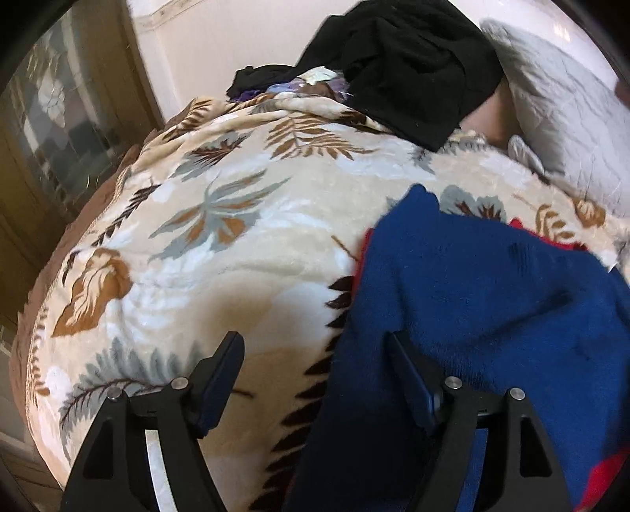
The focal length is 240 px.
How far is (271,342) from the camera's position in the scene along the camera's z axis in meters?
0.14

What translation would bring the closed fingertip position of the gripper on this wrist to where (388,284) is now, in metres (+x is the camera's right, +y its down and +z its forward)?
(0.042, -0.027, 0.000)

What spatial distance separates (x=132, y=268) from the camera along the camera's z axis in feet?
0.64

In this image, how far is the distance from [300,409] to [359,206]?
174 millimetres

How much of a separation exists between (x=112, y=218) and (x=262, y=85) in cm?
49.2

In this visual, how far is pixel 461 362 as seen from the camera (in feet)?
0.32

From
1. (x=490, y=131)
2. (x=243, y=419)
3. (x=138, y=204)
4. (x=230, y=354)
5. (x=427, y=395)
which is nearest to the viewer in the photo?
(x=427, y=395)

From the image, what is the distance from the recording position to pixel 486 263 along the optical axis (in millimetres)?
140

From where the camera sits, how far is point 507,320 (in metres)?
0.11

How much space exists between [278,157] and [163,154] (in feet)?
0.88

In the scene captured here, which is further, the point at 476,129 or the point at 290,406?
the point at 476,129

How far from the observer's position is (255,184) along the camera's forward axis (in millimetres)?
245

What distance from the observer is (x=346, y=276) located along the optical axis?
0.552ft

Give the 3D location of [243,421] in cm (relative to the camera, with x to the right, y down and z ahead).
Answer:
(-4.0, 8.4, 11.3)

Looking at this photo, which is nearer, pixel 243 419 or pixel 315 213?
pixel 243 419

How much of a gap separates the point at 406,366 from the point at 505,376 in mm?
60

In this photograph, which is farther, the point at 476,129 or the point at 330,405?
the point at 476,129

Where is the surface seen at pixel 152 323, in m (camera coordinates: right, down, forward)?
(-0.128, 0.041, 0.158)

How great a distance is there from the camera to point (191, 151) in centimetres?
35.4

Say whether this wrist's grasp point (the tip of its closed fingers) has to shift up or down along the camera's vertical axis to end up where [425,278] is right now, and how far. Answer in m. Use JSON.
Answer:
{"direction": "up", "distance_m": 0.031}

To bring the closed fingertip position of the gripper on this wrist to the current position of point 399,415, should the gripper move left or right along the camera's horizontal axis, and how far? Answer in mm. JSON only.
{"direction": "right", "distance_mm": 38}

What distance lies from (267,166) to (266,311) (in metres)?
0.20

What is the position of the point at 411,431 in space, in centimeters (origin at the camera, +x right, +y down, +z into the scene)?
(4.2, 7.0, 8.2)

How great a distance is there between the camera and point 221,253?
18.2 centimetres

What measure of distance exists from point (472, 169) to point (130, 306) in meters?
0.42

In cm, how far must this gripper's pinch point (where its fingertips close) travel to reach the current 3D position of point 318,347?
1.3

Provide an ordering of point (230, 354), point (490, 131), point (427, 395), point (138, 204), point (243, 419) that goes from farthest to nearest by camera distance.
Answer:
point (490, 131) → point (138, 204) → point (243, 419) → point (230, 354) → point (427, 395)
